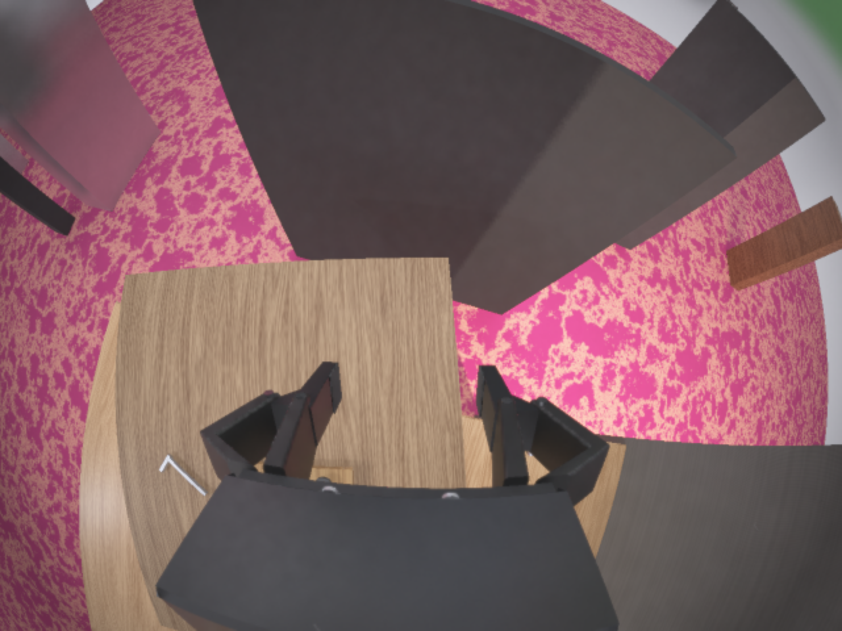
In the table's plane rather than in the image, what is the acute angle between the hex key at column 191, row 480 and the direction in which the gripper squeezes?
34 deg

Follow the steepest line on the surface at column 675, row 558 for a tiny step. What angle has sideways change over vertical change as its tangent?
0 deg

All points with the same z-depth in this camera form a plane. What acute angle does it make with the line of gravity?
75 deg

